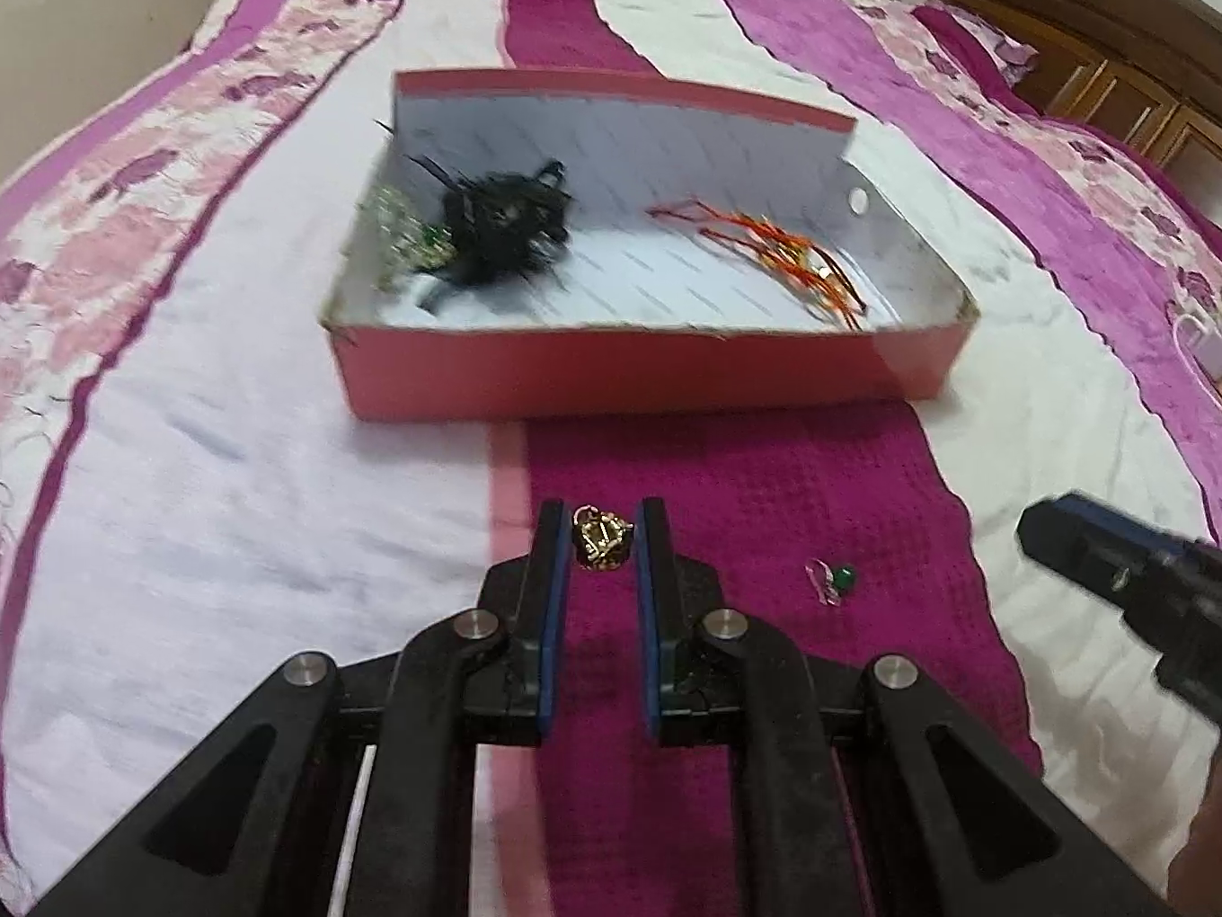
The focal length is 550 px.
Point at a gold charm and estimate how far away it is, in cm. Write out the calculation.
Pixel: (599, 533)
Opposite edges: (602, 511), (602, 570)
Size in pixels = 570 - 511 = 59 px
Real size ≈ 1.4 cm
Depth = focal length × real size / size in pixels = 550 × 1.4 / 59 = 13.1 cm
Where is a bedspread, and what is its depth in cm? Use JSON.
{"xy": [146, 501], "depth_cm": 14.8}
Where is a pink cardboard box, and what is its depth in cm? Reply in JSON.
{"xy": [580, 334], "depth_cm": 16.8}
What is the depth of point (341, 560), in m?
0.152
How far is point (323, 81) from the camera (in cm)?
46.2
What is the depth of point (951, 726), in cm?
5.2
